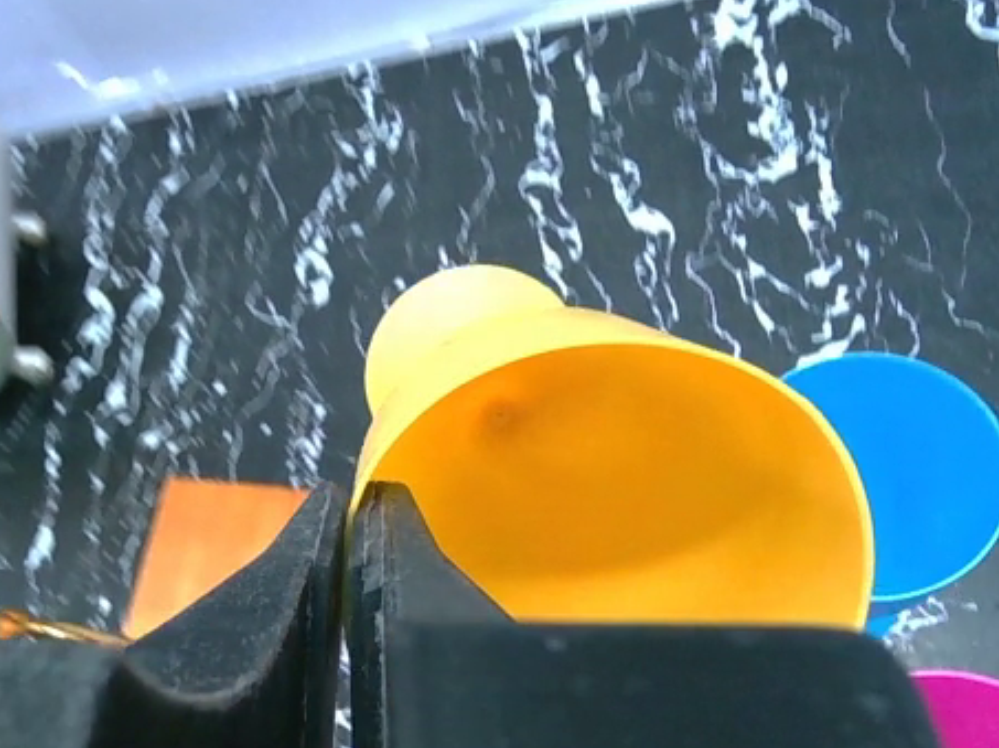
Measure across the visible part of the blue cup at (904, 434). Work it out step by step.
Actual span ≈ 7.7 cm
Endpoints: (877, 353), (953, 581)
Span in pixels = sqrt((953 - 877)^2 + (581 - 353)^2) = 240 px
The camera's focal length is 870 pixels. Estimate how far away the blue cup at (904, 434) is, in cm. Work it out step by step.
Distance = focal length * actual span / span in pixels = 870 * 7.7 / 240 = 27.9 cm
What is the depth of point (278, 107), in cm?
65.5
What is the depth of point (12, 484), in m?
0.589
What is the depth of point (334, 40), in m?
0.653
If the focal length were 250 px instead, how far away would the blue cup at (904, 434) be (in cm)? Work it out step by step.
Distance = focal length * actual span / span in pixels = 250 * 7.7 / 240 = 8.0 cm
